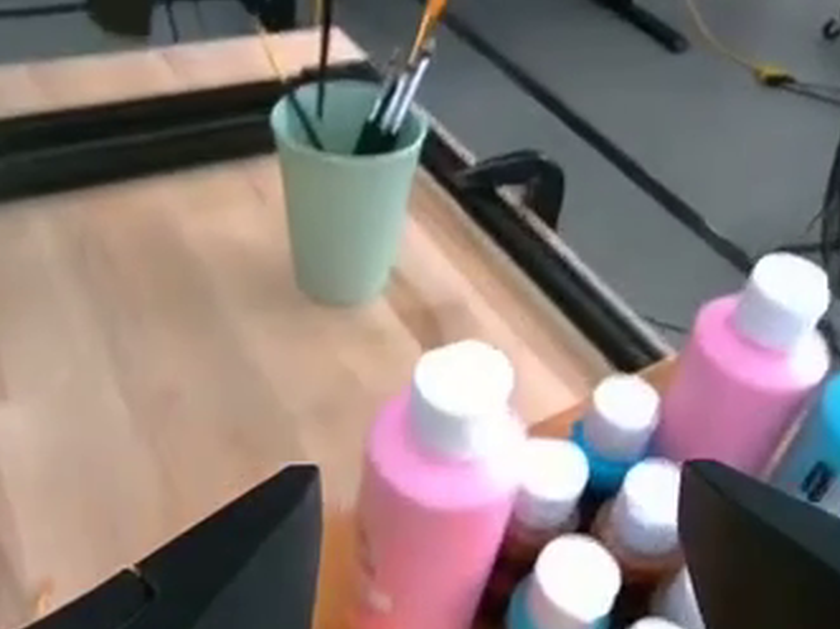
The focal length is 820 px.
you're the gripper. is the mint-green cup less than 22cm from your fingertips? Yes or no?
No
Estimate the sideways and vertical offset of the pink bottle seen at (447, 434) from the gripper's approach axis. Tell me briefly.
Go 0.8cm to the left and 4.6cm down.
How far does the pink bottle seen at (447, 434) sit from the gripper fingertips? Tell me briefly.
About 11.9cm.
